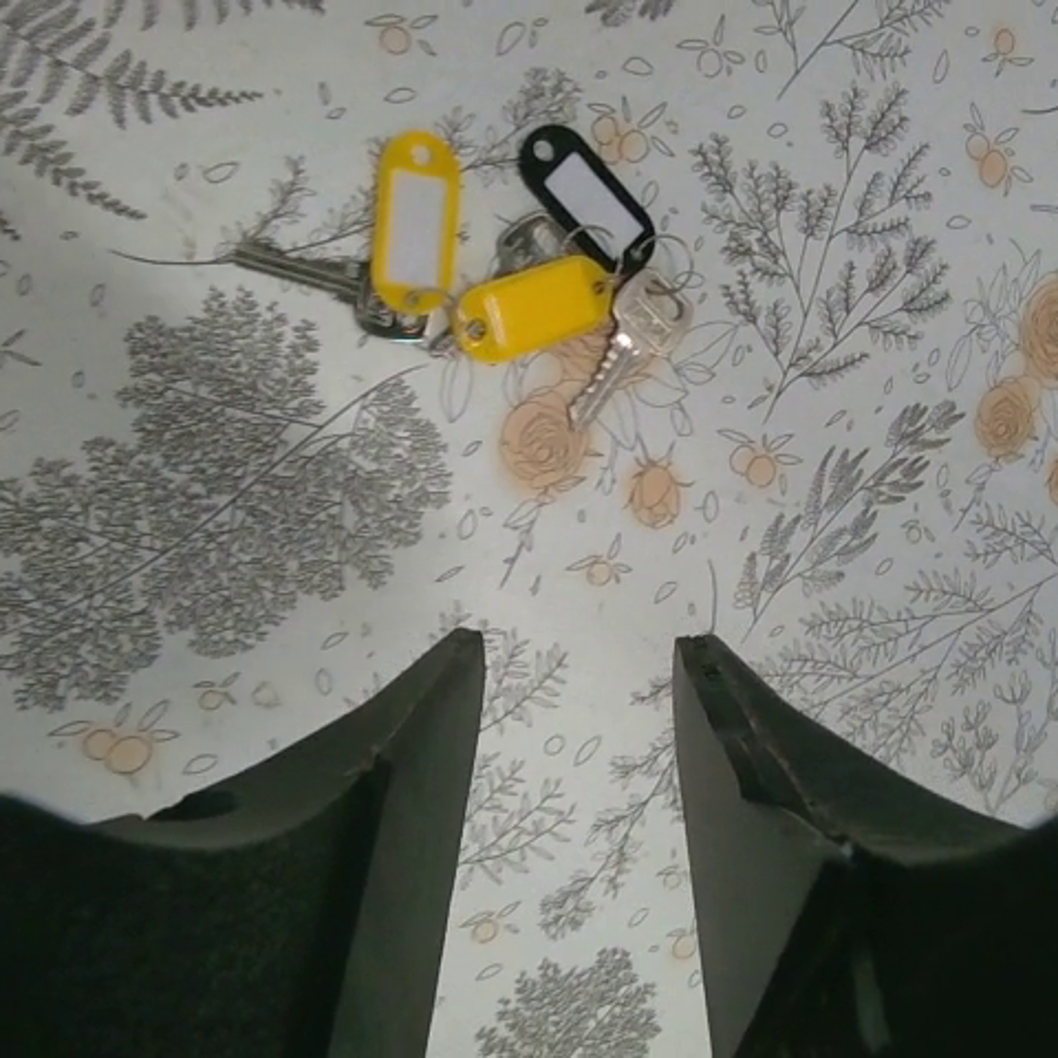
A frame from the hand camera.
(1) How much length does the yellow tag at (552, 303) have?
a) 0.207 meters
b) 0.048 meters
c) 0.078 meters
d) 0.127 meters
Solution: b
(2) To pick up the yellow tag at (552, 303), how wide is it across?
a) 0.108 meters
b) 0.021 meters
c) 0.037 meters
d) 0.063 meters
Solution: b
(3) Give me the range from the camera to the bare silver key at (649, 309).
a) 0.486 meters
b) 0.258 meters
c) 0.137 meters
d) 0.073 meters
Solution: b
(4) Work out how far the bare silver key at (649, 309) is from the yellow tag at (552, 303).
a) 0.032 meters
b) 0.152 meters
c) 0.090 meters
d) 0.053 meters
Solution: a
